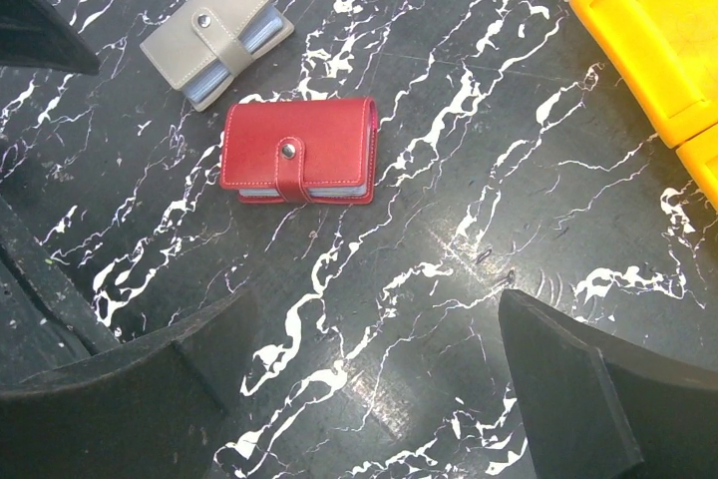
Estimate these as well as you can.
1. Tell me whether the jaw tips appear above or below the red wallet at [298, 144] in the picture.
In the picture, the jaw tips are below the red wallet at [298, 144].
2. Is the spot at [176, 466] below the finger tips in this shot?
Yep.
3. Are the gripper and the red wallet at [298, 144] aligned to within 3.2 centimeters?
Nope.
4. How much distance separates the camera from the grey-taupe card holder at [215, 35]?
32.1 centimeters from the camera.
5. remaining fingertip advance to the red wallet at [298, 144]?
15.8 centimeters forward.
